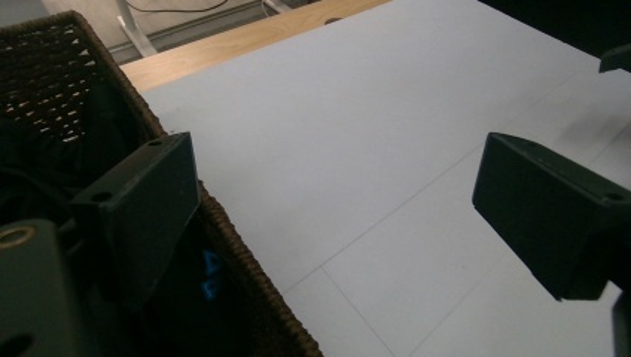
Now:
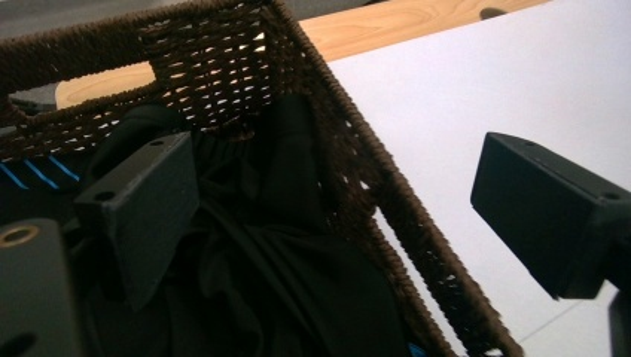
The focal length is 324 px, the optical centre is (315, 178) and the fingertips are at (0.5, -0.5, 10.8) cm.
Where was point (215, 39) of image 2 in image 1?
[38, 57]
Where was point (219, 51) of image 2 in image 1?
[48, 67]
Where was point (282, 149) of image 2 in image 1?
[92, 125]
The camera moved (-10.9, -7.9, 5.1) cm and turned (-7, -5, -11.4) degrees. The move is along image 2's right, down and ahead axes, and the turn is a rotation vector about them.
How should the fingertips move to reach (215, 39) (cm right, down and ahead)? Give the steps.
Same point in image 1: (38, 57)
Lens distortion: small
With the camera's turn undone = (38, 57) rotated by (7, 5, 11.4) degrees = (100, -31)
Shift in x = 100 - 215 = -115 px
Pixels from centre = 100 - 315 = -215 px
Depth = (focal length * move right - pixels from centre * move ahead) / shift = (324 * (-10.9) - (-215) * 5.1) / (-115) = (-3531.6 - (-1096.5)) / (-115) = -2435.1 / (-115) = 21.2 cm
Right of the camera = (x - centre x) * depth / focal length = (215 - 315) * 21.2 / 324 = -6.5 cm
Down from the camera = (y - centre y) * depth / focal length = (39 - 178) * 21.2 / 324 = -9.1 cm
From the fingertips = (right, down, depth) - fingertips = (-6.5, -9.1, 21.2) - (0.5, -0.5, 10.8) = (-7.0, -8.6, 10.4) cm
Between the fingers? no
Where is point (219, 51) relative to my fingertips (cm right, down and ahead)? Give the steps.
Same point in image 1: (48, 67)
Lens distortion: small
With the camera's turn undone = (48, 67) rotated by (7, 5, 11.4) degrees = (109, -19)
Shift in x = 109 - 219 = -110 px
Pixels from centre = 109 - 315 = -206 px
Depth = (focal length * move right - pixels from centre * move ahead) / shift = (324 * (-10.9) - (-206) * 5.1) / (-110) = (-3531.6 - (-1050.6)) / (-110) = -2481 / (-110) = 22.6 cm
Right of the camera = (x - centre x) * depth / focal length = (219 - 315) * 22.6 / 324 = -6.7 cm
Down from the camera = (y - centre y) * depth / focal length = (51 - 178) * 22.6 / 324 = -8.9 cm
From the fingertips = (right, down, depth) - fingertips = (-6.7, -8.9, 22.6) - (0.5, -0.5, 10.8) = (-7.2, -8.4, 11.8) cm
Between the fingers? no
